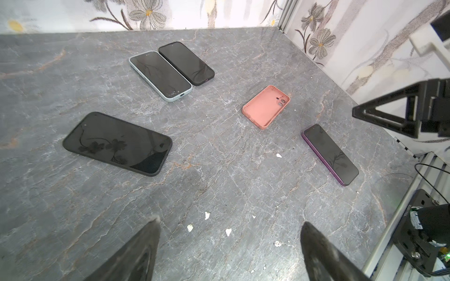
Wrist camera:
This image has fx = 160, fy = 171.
Depth-wise, the black-cased phone at pixel (x=116, y=143) or the bare purple-edged phone at pixel (x=330, y=154): which comes first?
Should be the black-cased phone.

